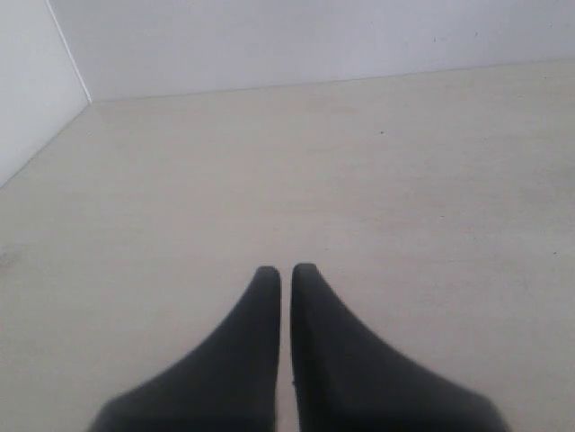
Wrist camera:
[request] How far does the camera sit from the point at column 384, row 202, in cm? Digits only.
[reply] 37.8
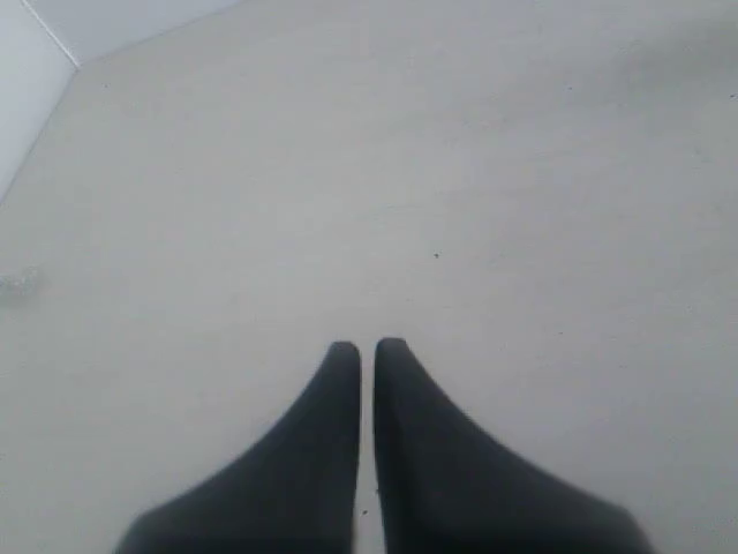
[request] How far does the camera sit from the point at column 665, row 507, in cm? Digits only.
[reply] 18.8
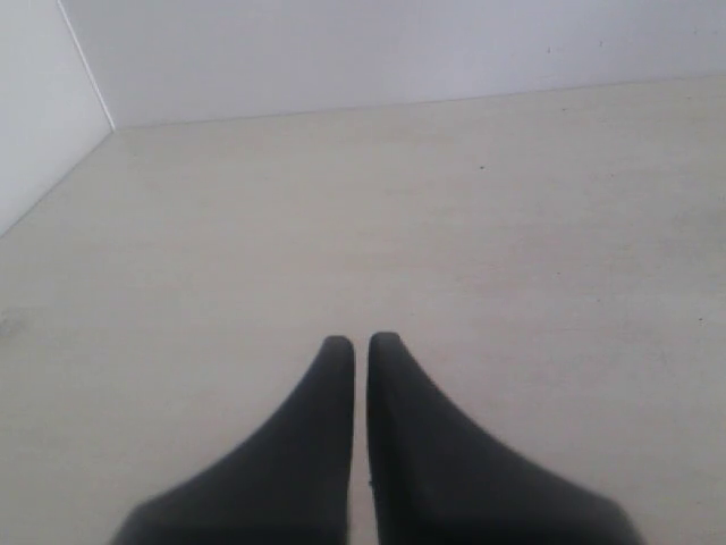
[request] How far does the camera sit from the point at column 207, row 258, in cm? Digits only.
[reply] 41.2
